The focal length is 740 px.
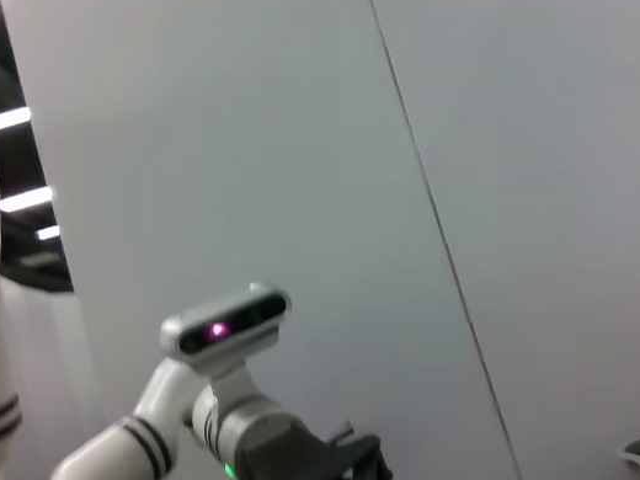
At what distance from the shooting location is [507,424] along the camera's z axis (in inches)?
31.66

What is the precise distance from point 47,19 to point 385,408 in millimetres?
570

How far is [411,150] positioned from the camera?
0.833 m

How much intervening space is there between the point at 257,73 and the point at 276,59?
0.026 m

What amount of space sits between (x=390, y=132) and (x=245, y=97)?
16.8 cm

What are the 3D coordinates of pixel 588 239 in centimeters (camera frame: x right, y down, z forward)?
(30.0, -0.1, 82.4)

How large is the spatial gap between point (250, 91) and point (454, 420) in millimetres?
426

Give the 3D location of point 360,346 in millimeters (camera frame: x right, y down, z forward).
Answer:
(44, 116, 815)

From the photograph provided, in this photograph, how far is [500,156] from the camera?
2.739ft

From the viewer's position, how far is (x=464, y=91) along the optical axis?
842mm

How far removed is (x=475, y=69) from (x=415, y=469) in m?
0.449

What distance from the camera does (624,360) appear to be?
80.8 cm

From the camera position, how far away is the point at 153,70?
841 mm

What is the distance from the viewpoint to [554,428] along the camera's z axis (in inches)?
31.57

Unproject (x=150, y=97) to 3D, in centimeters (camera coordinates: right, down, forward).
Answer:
(-18.8, -15.8, 83.8)

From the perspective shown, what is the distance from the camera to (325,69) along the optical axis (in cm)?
84.2

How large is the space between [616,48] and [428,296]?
14.11 inches

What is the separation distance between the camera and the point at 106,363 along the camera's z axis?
0.809 meters
